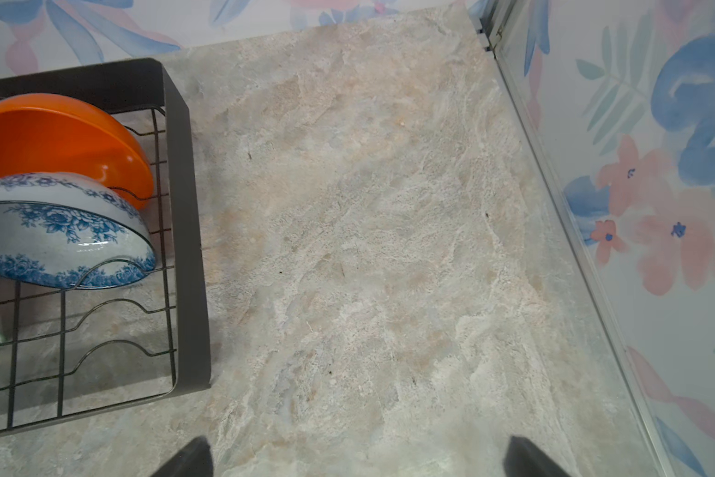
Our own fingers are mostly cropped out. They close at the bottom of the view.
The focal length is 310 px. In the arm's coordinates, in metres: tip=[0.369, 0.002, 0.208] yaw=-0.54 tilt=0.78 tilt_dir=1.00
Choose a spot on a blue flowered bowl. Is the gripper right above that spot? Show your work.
Blue flowered bowl: at (39, 227)
Where the gripper would land: (357, 408)
Gap right in the picture ≈ -0.273 m
Gap up in the picture ≈ 0.135 m
Picture right, in the arm's axes = (cos(yaw), sin(yaw)) = (cos(-0.54), sin(-0.54)) = (0.858, -0.514)
Picture up, in the arm's axes = (-sin(yaw), cos(yaw)) = (0.514, 0.858)
Move = gap right × picture right + gap up × picture up = -0.273 × (0.858, -0.514) + 0.135 × (0.514, 0.858) = (-0.165, 0.256) m
New position = tip + move = (0.369, 0.002) + (-0.165, 0.256) = (0.204, 0.258) m
Length of the move = √((-0.165)² + 0.256²) = 0.305 m
Lined up (within 0.02 m)? 0.305 ≥ 0.02, so no
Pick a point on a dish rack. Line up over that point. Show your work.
Dish rack: at (30, 385)
Where the gripper would land: (357, 408)
Gap right in the picture ≈ -0.298 m
Gap up in the picture ≈ 0.014 m
Picture right, in the arm's axes = (cos(yaw), sin(yaw)) = (cos(-0.54), sin(-0.54)) = (0.858, -0.514)
Picture up, in the arm's axes = (-sin(yaw), cos(yaw)) = (0.514, 0.858)
Move = gap right × picture right + gap up × picture up = -0.298 × (0.858, -0.514) + 0.014 × (0.514, 0.858) = (-0.248, 0.165) m
New position = tip + move = (0.369, 0.002) + (-0.248, 0.165) = (0.121, 0.167) m
Length of the move = √((-0.248)² + 0.165²) = 0.298 m
Already lined up (within 0.02 m)? 0.298 ≥ 0.02, so no
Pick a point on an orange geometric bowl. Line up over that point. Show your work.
Orange geometric bowl: at (37, 131)
Where the gripper would land: (357, 408)
Gap right in the picture ≈ -0.263 m
Gap up in the picture ≈ 0.197 m
Picture right, in the arm's axes = (cos(yaw), sin(yaw)) = (cos(-0.54), sin(-0.54)) = (0.858, -0.514)
Picture up, in the arm's axes = (-sin(yaw), cos(yaw)) = (0.514, 0.858)
Move = gap right × picture right + gap up × picture up = -0.263 × (0.858, -0.514) + 0.197 × (0.514, 0.858) = (-0.124, 0.304) m
New position = tip + move = (0.369, 0.002) + (-0.124, 0.304) = (0.245, 0.306) m
Length of the move = √((-0.124)² + 0.304²) = 0.328 m
Already lined up (within 0.02 m)? 0.328 ≥ 0.02, so no
